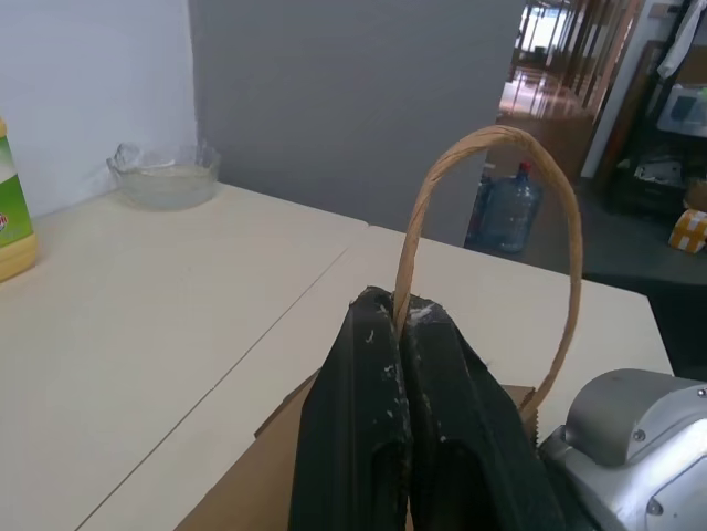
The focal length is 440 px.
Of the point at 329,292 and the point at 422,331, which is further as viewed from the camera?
the point at 329,292

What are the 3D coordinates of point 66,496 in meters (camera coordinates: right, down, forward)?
(-0.186, 0.149, 0.279)

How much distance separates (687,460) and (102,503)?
0.324 m

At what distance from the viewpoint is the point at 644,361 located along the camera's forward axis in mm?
442

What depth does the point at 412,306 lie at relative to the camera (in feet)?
0.270

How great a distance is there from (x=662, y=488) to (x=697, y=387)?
0.044 m

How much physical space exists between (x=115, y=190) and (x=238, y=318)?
40.2 cm

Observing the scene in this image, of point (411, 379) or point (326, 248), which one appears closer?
point (411, 379)

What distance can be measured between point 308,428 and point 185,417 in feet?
1.055

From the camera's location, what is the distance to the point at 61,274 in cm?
49.2

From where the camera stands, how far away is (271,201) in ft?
2.353

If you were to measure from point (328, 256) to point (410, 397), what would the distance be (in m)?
0.517

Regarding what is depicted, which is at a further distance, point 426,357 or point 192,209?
point 192,209

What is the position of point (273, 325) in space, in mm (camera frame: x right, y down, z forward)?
(-82, 61, 447)

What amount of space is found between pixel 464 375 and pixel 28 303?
517 millimetres

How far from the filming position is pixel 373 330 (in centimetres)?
7.5

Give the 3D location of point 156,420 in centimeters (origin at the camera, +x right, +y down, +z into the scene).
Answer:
(-15.3, 12.0, 33.6)

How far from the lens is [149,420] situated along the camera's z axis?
1.101ft

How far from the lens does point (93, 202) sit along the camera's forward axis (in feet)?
2.156

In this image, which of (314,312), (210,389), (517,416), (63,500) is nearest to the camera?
(517,416)

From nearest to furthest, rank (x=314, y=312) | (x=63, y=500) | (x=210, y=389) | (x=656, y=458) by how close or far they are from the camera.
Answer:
(x=656, y=458), (x=63, y=500), (x=210, y=389), (x=314, y=312)

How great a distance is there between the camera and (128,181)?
612mm

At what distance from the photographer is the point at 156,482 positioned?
293 millimetres
